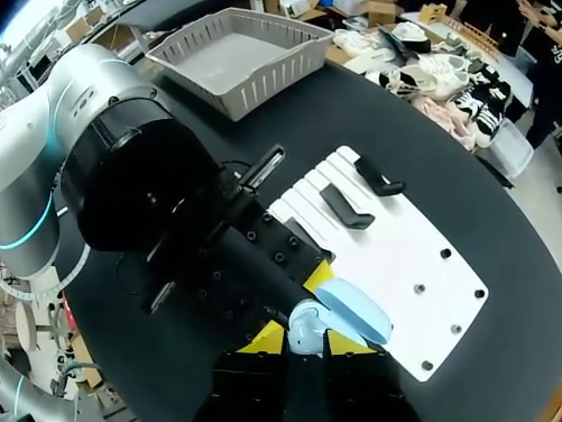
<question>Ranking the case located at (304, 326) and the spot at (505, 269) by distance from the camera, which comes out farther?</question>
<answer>My answer is the spot at (505, 269).</answer>
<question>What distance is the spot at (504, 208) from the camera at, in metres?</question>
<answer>That's 0.263 m.</answer>
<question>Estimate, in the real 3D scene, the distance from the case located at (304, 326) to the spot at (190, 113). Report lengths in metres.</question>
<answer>Somewhere around 0.409 m.</answer>
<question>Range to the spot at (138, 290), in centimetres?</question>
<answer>The camera is 28.3 cm from the spot at (138, 290).</answer>
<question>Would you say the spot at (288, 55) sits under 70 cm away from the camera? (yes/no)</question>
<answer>yes</answer>
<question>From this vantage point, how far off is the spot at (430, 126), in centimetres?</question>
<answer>Estimated at 32.8 cm.</answer>
